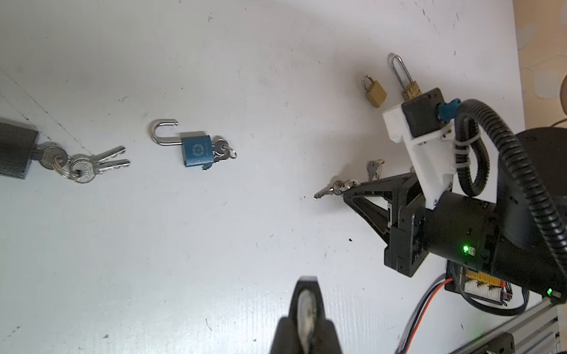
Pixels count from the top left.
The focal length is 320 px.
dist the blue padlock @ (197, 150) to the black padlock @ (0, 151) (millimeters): 126
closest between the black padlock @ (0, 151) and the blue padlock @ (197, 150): black padlock
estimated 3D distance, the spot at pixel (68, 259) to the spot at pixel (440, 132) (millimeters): 300
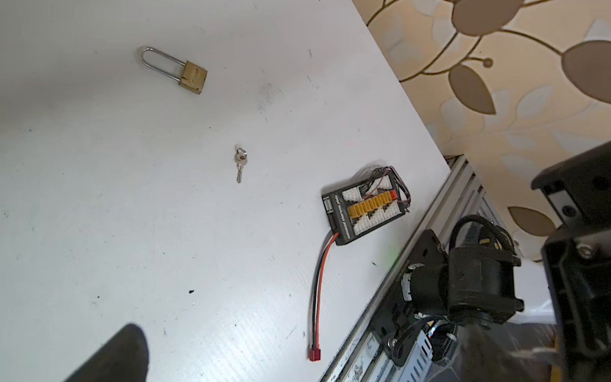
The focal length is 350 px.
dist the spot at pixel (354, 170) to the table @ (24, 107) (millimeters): 393
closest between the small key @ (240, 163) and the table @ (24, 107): table
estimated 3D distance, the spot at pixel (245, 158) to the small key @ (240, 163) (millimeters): 9
